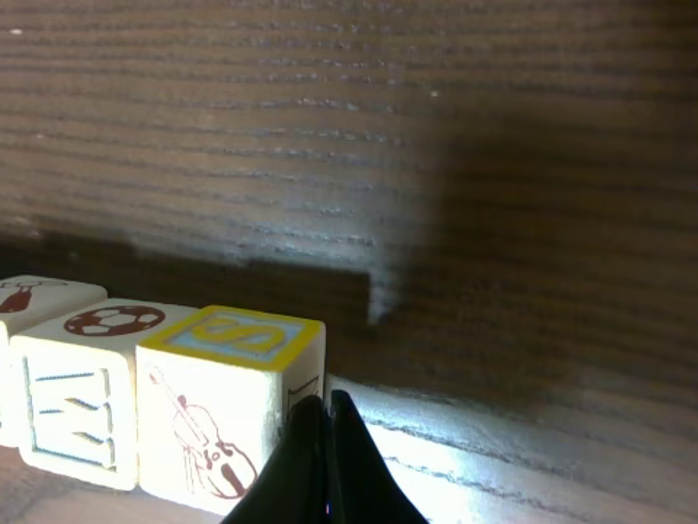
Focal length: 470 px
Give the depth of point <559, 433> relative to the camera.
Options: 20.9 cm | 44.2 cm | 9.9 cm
9.9 cm
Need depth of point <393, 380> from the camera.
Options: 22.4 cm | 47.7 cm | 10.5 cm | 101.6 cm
10.5 cm
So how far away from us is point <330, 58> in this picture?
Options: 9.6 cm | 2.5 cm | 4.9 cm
9.6 cm
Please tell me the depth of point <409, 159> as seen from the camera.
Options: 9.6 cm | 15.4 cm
9.6 cm
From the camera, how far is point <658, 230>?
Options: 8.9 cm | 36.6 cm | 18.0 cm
8.9 cm
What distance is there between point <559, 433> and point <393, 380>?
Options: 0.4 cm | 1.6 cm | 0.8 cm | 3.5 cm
3.5 cm
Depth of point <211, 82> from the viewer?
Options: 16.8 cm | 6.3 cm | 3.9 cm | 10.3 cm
10.3 cm
